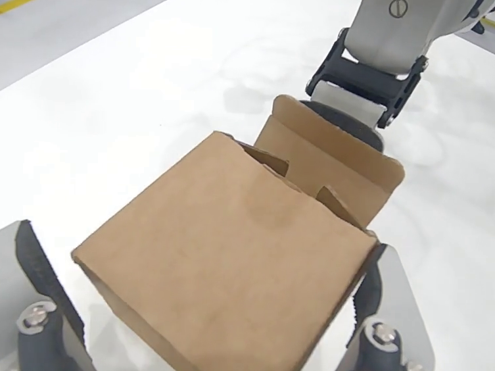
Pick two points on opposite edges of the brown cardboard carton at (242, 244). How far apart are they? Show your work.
Actual size ≈ 8.0 cm
Endpoints: (150, 185), (339, 307)
Size in pixels = √((339 − 150)² + (307 − 185)²) = 225 px
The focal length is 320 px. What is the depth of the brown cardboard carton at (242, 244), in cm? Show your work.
Distance = focal length × actual size / size in pixels = 320 × 8.0 / 225 = 11.4 cm
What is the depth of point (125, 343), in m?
0.166
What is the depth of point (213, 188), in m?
0.119
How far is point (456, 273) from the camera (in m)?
0.221
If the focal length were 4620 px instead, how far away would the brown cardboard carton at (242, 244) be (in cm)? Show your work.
Distance = focal length × actual size / size in pixels = 4620 × 8.0 / 225 = 164.3 cm
